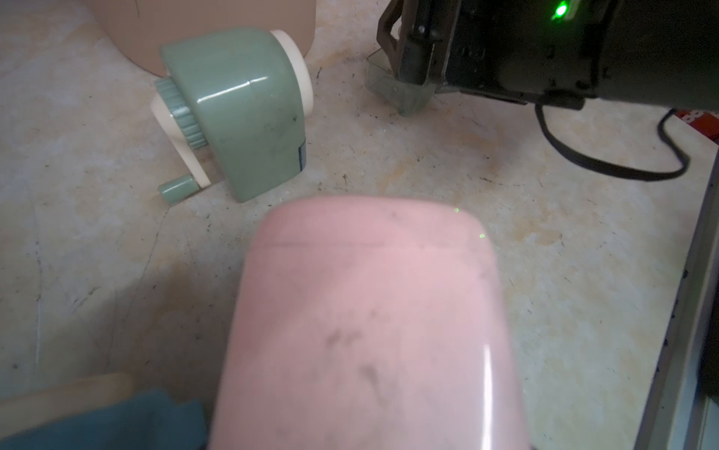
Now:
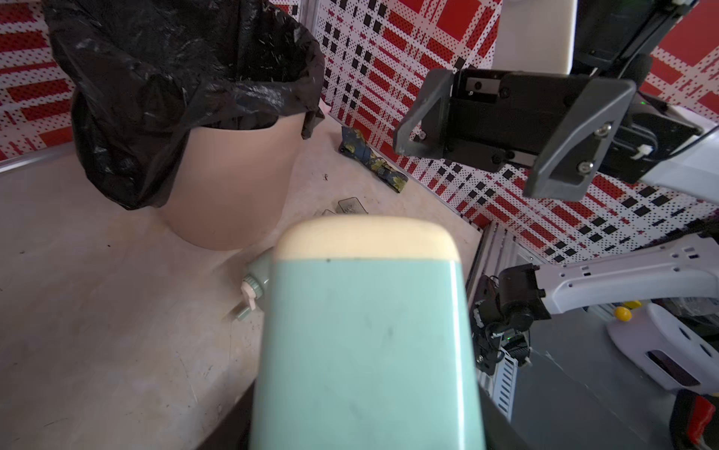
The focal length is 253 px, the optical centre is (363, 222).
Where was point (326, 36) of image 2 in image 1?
out of view
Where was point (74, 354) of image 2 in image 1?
out of view
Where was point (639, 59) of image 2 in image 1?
moved
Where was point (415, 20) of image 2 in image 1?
out of view
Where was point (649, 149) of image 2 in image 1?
out of view
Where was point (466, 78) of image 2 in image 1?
moved
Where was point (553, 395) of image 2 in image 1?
out of view
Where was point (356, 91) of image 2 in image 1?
out of view
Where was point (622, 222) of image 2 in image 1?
out of view
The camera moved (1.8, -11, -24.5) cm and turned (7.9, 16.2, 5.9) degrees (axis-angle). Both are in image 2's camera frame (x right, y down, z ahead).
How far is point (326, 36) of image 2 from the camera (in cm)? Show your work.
In image 1: out of view, so can't triangulate
Estimated depth ≈ 72.9 cm
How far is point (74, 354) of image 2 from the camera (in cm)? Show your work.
In image 1: out of view, so can't triangulate
Estimated depth ≈ 29.9 cm
